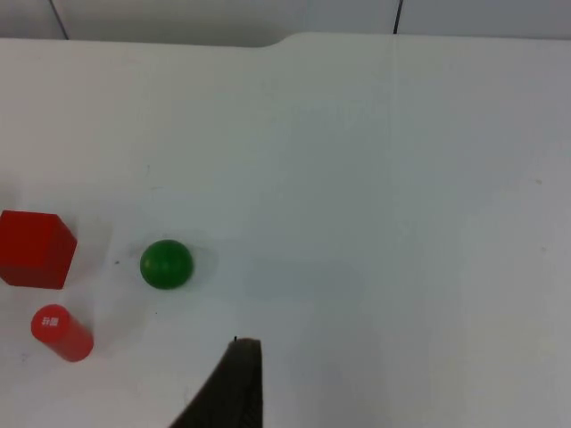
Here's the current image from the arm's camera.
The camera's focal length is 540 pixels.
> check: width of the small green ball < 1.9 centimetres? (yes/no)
No.
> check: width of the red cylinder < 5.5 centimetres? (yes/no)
Yes.
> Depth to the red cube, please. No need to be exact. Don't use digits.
Forty-five centimetres.
